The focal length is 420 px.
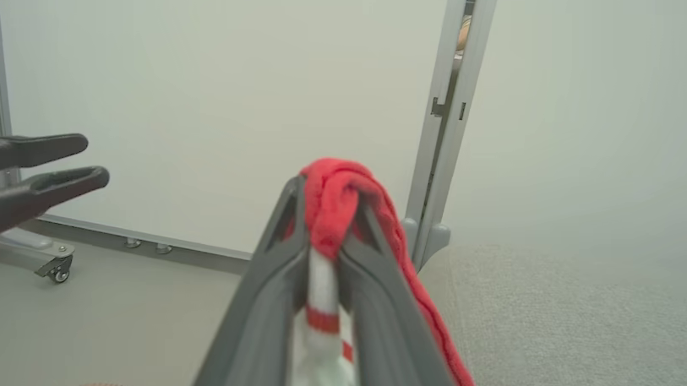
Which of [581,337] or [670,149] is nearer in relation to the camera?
[581,337]

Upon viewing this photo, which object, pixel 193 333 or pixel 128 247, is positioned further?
pixel 128 247

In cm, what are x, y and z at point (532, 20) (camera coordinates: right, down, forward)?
(33.8, -30.9, 74.5)

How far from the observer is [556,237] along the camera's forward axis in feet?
2.924

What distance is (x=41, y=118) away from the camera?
0.904 m

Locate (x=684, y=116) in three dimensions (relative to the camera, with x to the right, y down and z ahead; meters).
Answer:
(0.617, -0.140, 0.779)

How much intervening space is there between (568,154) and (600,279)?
14.49 inches

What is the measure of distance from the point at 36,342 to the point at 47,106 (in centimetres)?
51.6

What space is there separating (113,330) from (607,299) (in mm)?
825

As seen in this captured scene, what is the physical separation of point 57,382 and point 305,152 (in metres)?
0.606

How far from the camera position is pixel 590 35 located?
2.444 feet

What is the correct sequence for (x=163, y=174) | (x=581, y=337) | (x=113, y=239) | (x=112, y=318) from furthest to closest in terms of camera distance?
1. (x=113, y=239)
2. (x=163, y=174)
3. (x=112, y=318)
4. (x=581, y=337)

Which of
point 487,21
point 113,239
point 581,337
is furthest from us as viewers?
point 113,239

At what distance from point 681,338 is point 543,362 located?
15.6 centimetres

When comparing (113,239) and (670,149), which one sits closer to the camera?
(670,149)

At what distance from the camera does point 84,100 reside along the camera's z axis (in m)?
0.877

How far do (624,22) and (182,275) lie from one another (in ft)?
3.422

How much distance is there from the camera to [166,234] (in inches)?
38.96

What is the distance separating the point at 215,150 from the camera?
89.6 cm

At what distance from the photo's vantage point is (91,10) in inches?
31.51

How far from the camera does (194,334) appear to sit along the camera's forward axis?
0.831m

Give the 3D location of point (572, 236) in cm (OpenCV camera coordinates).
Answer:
(45.9, 8.5, 88.6)

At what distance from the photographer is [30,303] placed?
32.73 inches
